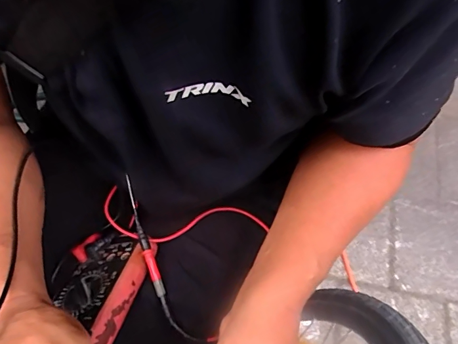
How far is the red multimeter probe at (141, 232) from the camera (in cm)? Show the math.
Endpoints: (125, 175), (164, 295)
True size ≈ 12.9 cm
Size in the image = √((164 - 125)² + (295 - 175)²) = 126 px
Focal length ≈ 400 px
Depth = focal length × true size / size in the image = 400 × 12.9 / 126 = 41.0 cm
